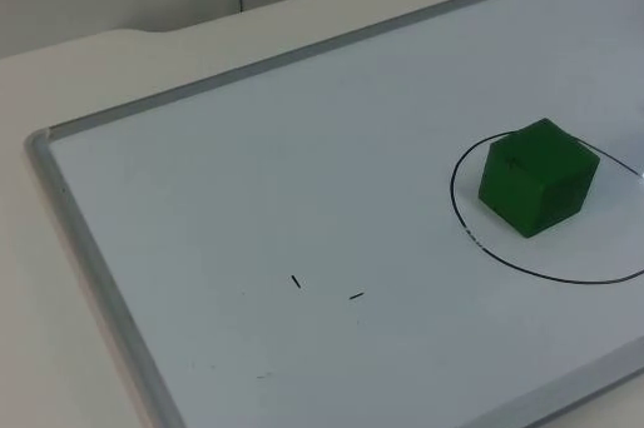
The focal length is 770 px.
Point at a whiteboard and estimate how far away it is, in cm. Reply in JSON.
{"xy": [241, 200], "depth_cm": 55.9}
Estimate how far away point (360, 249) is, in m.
0.52
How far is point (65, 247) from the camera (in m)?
0.54
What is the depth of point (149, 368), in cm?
46.4
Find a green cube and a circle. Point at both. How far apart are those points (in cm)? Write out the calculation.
Green cube: pixel (539, 169), depth ≈ 48.9 cm
Circle: pixel (592, 249), depth ≈ 51.2 cm
Offset in the image plane ≈ 6.5 cm
Depth offset = 51.2 - 48.9 = 2.3 cm
Distance = sqrt(offset in the image plane^2 + depth offset^2) = sqrt(6.5^2 + 2.3^2) = 6.9 cm
